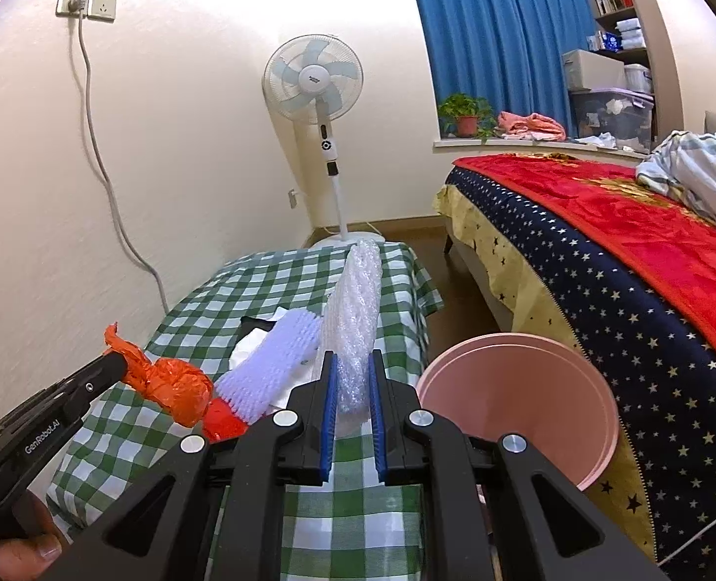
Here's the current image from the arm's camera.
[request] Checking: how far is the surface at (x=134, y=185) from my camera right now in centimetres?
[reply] Roughly 44.5 centimetres.
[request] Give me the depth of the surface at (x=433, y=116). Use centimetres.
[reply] 140.8 centimetres, roughly.
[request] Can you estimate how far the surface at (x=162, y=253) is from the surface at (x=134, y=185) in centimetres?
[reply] The distance is about 15.7 centimetres.
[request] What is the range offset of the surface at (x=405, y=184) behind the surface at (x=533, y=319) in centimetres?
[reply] The surface at (x=405, y=184) sits 115.3 centimetres further back.
